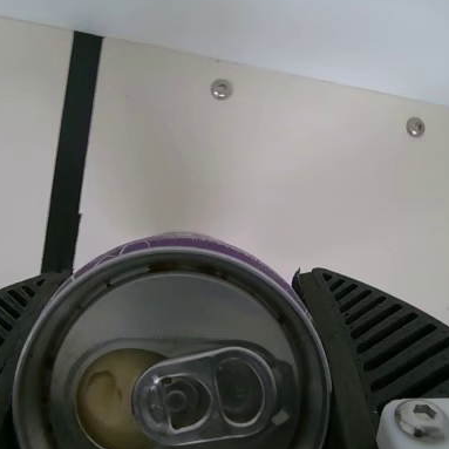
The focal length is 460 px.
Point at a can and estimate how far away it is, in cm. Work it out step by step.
Position in the image: (174, 383)
Opposite edges: (15, 384), (330, 384)
Apparent size = 330 - 15 = 315 px
Actual size ≈ 5.5 cm
Distance = focal length * actual size / apparent size = 460 * 5.5 / 315 = 8.0 cm
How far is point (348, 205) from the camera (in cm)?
31.5
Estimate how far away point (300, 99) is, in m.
0.311
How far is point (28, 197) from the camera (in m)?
0.283
